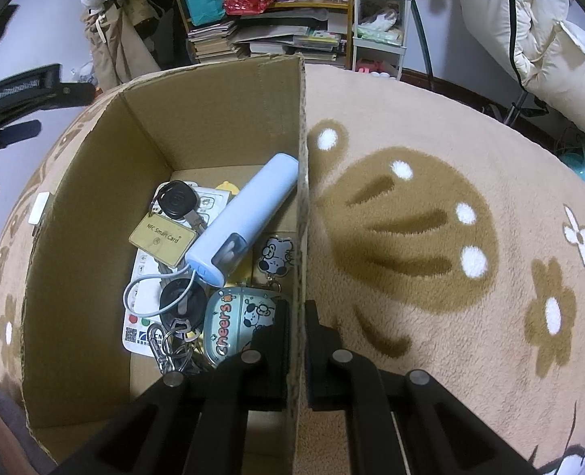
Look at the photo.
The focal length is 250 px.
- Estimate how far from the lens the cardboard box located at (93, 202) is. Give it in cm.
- 13.1 centimeters
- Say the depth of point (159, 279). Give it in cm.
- 15.0 centimeters
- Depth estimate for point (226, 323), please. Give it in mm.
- 134 millimeters
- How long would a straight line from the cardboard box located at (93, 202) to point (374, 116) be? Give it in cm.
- 28.4 centimeters
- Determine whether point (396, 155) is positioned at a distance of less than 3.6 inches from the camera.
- Nope
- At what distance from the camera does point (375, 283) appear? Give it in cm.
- 16.9 centimeters
